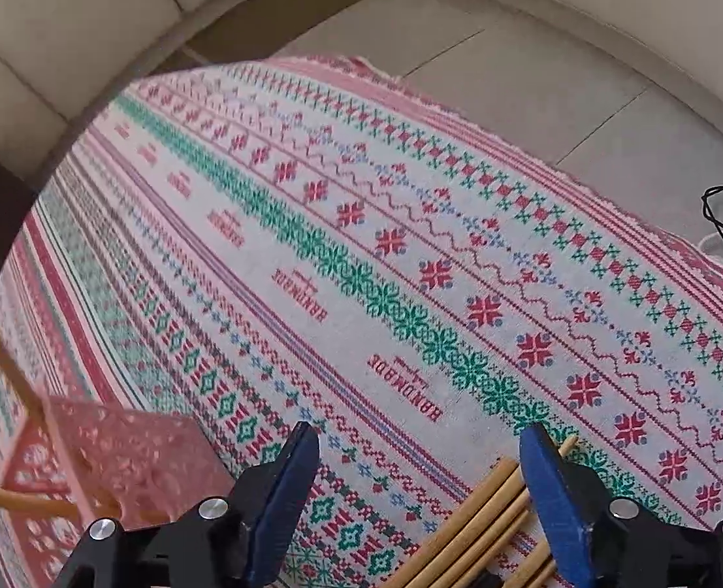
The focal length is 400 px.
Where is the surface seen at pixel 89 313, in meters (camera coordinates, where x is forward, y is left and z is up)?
(0.264, 0.215, -0.009)

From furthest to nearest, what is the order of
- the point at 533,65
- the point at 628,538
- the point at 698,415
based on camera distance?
the point at 533,65 > the point at 698,415 > the point at 628,538

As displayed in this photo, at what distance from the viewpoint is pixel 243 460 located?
0.192 m

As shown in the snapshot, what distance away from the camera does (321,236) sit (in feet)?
0.724

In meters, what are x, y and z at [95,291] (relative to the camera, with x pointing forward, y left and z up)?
(0.269, 0.212, 0.007)

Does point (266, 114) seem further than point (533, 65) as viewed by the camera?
No

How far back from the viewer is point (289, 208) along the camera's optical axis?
23.4 cm

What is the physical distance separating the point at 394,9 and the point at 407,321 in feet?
2.588

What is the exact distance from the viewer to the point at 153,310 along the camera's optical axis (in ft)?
0.793

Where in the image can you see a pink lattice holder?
(121, 460)

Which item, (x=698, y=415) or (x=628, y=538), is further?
(x=698, y=415)

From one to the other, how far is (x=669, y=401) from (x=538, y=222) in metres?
0.112

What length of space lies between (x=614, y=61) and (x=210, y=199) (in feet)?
2.253

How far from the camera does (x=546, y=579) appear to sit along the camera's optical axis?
0.132 metres

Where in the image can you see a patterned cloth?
(487, 244)

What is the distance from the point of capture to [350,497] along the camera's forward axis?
17.1 cm

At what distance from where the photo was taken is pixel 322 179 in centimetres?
23.4

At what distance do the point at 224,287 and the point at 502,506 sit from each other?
18.8cm

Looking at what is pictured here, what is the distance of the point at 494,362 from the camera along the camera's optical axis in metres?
0.174
